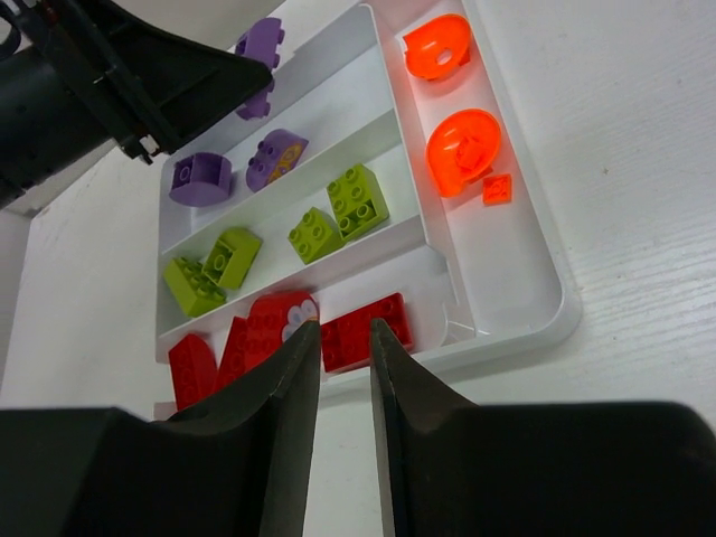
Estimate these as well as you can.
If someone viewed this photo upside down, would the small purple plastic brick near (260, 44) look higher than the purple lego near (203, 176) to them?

no

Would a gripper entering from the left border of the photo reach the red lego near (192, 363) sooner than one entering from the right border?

yes

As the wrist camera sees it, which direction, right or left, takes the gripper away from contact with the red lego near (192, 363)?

right

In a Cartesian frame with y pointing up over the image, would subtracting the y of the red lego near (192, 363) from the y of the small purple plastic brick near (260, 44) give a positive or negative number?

positive

